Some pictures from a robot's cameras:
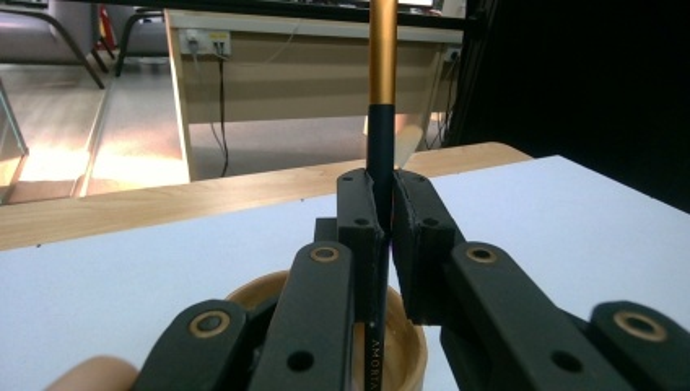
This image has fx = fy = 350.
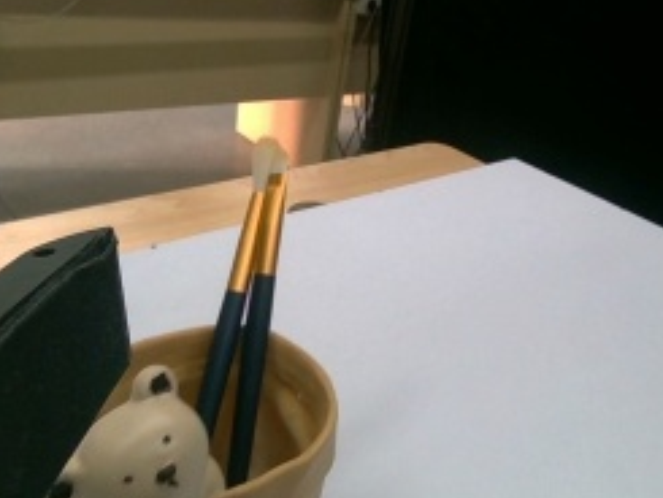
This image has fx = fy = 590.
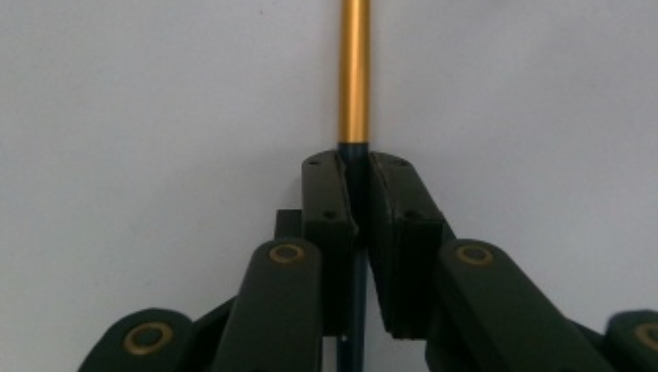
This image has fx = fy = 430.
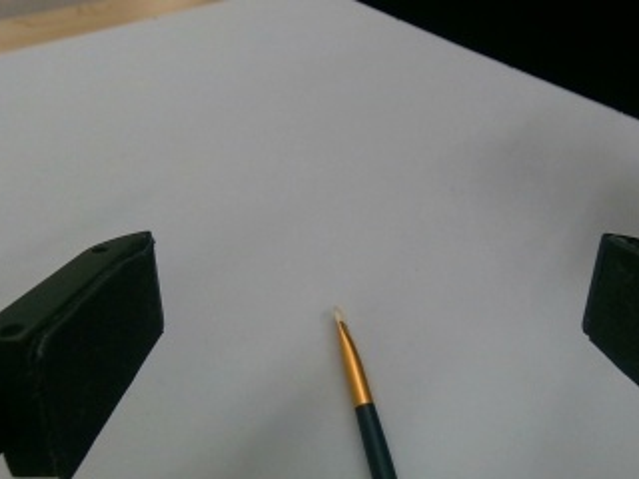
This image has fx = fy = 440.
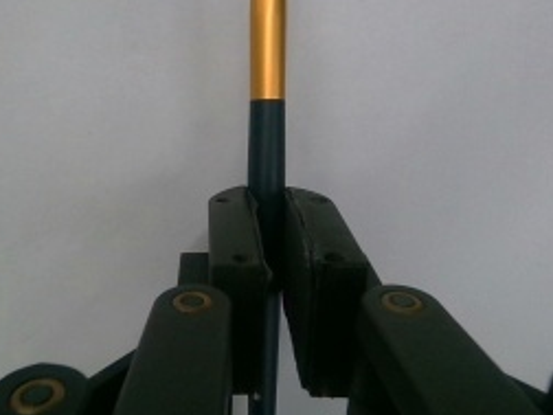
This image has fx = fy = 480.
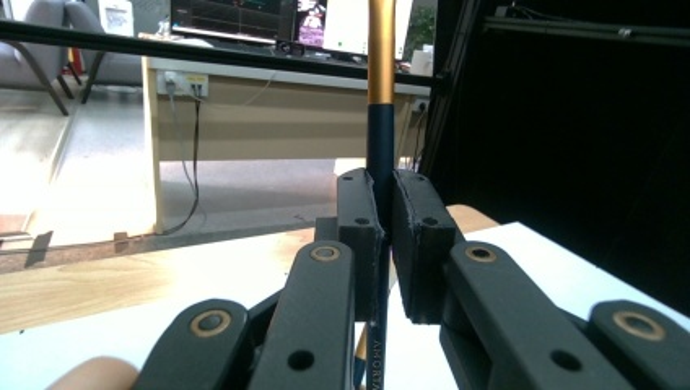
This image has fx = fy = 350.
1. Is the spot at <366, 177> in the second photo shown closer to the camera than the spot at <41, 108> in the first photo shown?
Yes
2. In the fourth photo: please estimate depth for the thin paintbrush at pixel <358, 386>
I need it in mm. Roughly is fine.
162 millimeters
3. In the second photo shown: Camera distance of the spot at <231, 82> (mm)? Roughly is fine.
1679 millimeters
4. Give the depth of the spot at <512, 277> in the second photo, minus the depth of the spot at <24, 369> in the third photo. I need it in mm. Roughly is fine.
287 millimeters
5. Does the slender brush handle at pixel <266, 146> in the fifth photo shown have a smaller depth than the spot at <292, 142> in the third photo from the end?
Yes
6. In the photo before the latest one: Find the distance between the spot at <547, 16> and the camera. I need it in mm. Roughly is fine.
139 millimeters
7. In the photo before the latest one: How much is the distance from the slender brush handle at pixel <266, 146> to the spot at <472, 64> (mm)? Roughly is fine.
68 millimeters
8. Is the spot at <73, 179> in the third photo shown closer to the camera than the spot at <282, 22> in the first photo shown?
Yes
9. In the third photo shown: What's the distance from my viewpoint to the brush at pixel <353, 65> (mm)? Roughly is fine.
96 millimeters
